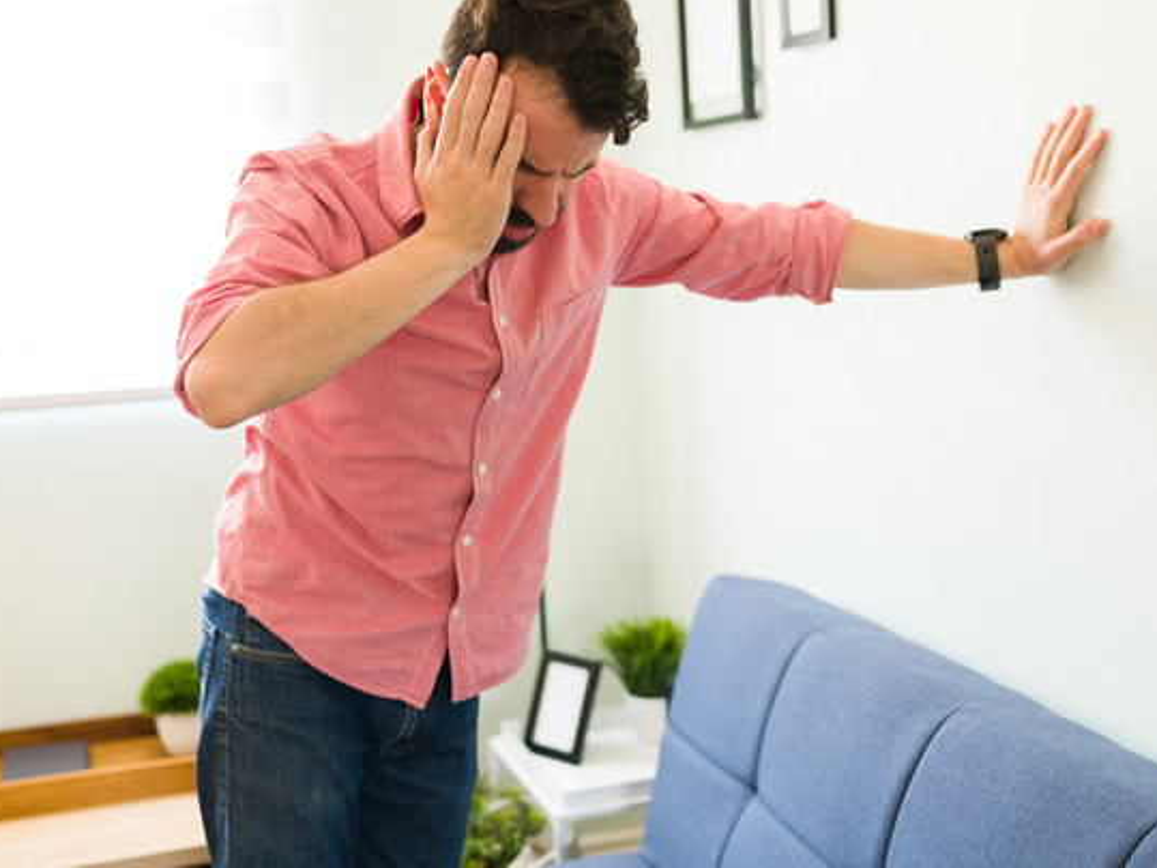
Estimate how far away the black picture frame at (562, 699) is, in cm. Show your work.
Edges: (573, 655), (551, 759)
Real size ≈ 19.5 cm
Apparent size = √((573 - 551)² + (759 - 655)²) = 106 px
Focal length ≈ 1370 px
Distance from the camera = focal length · real size / apparent size = 1370 · 19.5 / 106 = 252.0 cm
